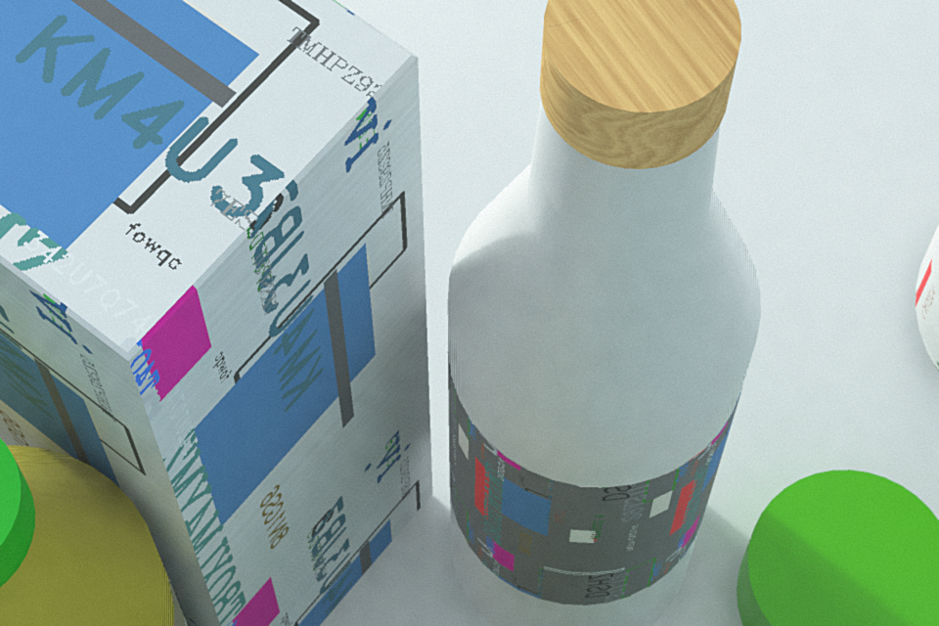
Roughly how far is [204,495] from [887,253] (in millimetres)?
241

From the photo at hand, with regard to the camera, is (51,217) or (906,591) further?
(906,591)

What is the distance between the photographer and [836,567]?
19.54 inches

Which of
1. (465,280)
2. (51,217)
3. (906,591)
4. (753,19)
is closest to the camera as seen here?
(51,217)

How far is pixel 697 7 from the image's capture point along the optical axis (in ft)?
1.040

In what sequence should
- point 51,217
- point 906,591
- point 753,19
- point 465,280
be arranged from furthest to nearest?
point 753,19 → point 906,591 → point 465,280 → point 51,217

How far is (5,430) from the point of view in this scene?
439mm

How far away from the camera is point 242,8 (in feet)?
1.140

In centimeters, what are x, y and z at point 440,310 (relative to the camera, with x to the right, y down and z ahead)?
(-0.8, -0.1, 55.1)

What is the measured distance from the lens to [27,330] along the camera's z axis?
351 millimetres

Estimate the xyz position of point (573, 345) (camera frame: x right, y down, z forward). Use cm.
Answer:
(1.8, 0.6, 37.0)

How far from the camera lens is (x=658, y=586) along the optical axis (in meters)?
0.483

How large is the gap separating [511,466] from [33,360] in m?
0.099

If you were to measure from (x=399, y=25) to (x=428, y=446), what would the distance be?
0.146 metres

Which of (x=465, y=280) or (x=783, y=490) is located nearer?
(x=465, y=280)

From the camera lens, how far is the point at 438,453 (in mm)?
534

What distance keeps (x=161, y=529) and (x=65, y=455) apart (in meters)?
0.024

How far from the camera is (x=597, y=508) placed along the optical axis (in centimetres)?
41.7

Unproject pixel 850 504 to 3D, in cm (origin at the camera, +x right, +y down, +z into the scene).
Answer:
(9.2, 4.6, 50.3)

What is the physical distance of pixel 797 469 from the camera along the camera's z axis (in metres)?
0.532

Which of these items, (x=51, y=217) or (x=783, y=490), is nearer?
(x=51, y=217)

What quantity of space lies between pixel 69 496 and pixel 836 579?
0.201 meters
